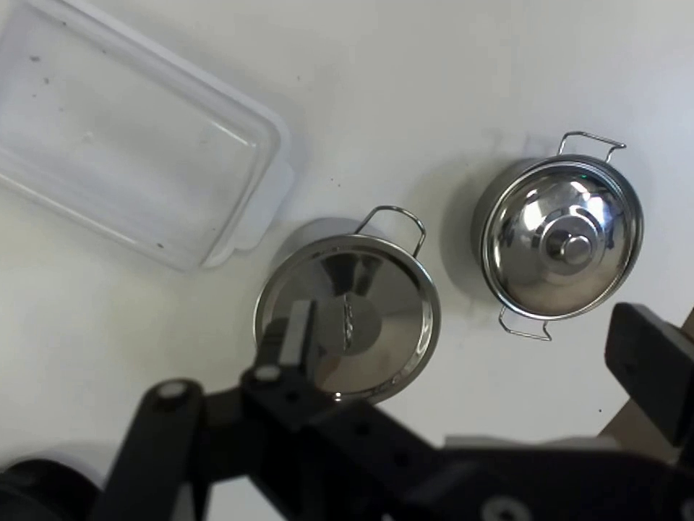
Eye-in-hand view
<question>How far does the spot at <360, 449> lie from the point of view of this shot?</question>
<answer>Approximately 3 in.</answer>
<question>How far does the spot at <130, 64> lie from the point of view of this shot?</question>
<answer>Approximately 12 in.</answer>
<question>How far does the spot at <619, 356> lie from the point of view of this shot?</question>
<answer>Approximately 6 in.</answer>
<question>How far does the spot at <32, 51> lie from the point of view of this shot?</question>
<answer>Approximately 12 in.</answer>
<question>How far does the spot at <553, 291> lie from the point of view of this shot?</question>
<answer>Approximately 12 in.</answer>
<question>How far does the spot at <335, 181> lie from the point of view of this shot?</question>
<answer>Approximately 13 in.</answer>
